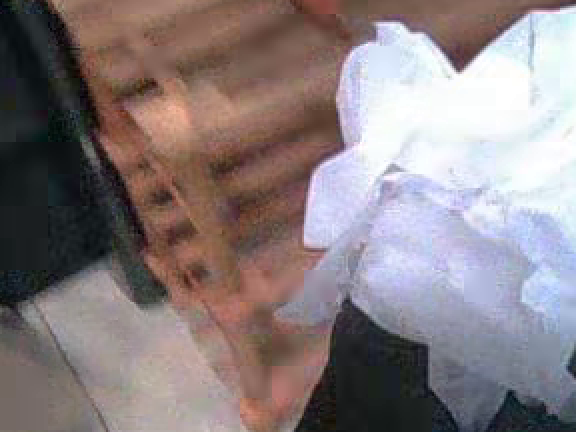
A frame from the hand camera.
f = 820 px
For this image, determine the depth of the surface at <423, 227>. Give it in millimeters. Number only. 73
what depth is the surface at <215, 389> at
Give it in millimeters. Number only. 865
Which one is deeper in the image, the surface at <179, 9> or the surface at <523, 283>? surface at <179, 9>
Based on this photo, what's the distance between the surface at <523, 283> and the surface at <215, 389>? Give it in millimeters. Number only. 822
